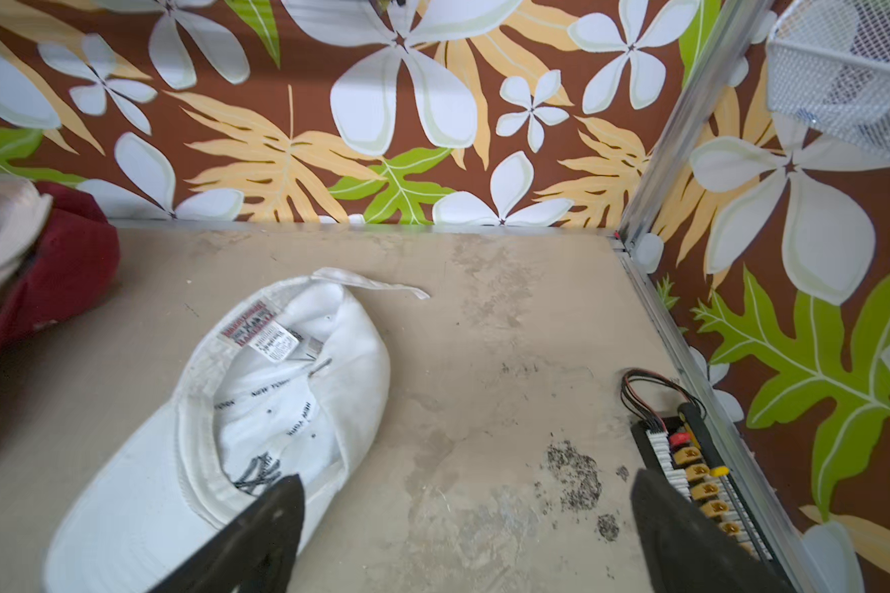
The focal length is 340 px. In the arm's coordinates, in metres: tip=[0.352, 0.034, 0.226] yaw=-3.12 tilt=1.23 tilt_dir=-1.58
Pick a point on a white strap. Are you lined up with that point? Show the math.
White strap: pixel (335, 275)
Where the gripper would land, going straight down: (442, 590)
Gap right in the image ≈ -0.133 m
Gap up in the image ≈ 0.243 m
Image right, in the arm's axes = (cos(yaw), sin(yaw)) = (cos(-3.12), sin(-3.12)) = (-1.000, -0.022)
Image up, in the arm's axes = (-sin(yaw), cos(yaw)) = (0.022, -1.000)
Move = gap right × image right + gap up × image up = -0.133 × (-1.000, -0.022) + 0.243 × (0.022, -1.000) = (0.138, -0.240) m
New position = tip + move = (0.352, 0.034) + (0.138, -0.240) = (0.490, -0.206) m
Length of the move = √(0.138² + (-0.240)²) = 0.277 m
Lined up (within 0.02 m)? 0.277 ≥ 0.02, so no
